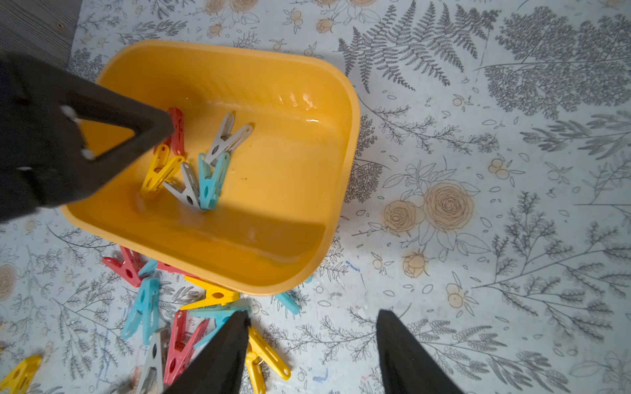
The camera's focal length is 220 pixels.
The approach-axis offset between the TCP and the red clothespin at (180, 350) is 6 cm.
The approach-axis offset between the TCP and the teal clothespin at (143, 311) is 8 cm.
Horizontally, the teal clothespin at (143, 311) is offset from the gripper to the left.
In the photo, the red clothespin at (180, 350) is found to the left of the gripper.
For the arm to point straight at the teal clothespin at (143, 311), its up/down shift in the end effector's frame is 10 cm down.
